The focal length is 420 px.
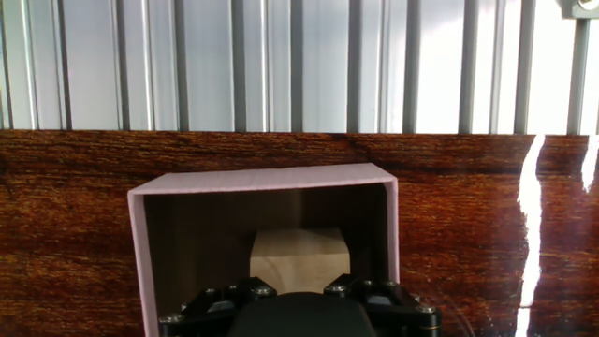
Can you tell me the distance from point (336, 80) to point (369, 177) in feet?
0.291

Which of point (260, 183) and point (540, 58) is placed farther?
point (540, 58)

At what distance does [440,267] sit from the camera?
12.53 inches

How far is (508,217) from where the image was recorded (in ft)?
1.034

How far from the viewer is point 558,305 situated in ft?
1.071

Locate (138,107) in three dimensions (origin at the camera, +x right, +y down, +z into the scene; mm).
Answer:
(-114, -47, 294)

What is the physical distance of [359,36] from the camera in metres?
0.294

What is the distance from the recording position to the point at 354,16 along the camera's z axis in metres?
0.292

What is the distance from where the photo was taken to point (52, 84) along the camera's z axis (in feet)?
0.951

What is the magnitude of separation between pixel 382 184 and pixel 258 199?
0.305 feet

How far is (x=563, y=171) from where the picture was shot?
312 millimetres

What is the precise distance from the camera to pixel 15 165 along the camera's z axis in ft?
0.970

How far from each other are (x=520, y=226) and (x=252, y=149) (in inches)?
8.15

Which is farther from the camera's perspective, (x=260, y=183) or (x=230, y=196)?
(x=230, y=196)

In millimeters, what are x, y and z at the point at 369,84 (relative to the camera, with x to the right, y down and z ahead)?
(47, -63, 298)

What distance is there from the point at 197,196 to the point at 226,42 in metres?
0.109

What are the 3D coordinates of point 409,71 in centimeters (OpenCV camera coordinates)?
(7.5, -7.2, 29.8)

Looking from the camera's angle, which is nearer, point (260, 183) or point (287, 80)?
point (260, 183)

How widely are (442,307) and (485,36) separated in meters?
0.200

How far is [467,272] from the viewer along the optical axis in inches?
12.59

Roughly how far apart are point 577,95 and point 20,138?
0.395 meters
